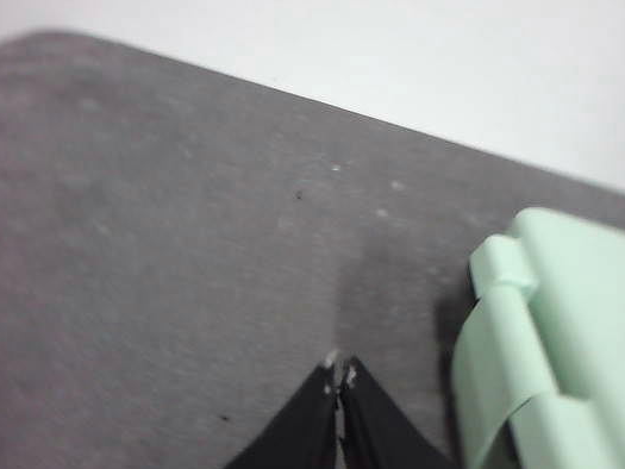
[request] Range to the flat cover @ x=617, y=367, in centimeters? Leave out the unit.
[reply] 21.5
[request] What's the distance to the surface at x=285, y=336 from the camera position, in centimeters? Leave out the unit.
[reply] 31.2
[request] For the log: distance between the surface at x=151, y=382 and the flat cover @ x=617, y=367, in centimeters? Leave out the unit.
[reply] 20.7
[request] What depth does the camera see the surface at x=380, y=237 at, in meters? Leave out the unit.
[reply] 0.440
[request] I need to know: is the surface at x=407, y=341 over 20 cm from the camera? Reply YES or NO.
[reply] YES
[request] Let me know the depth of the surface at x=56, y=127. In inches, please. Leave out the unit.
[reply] 17.7
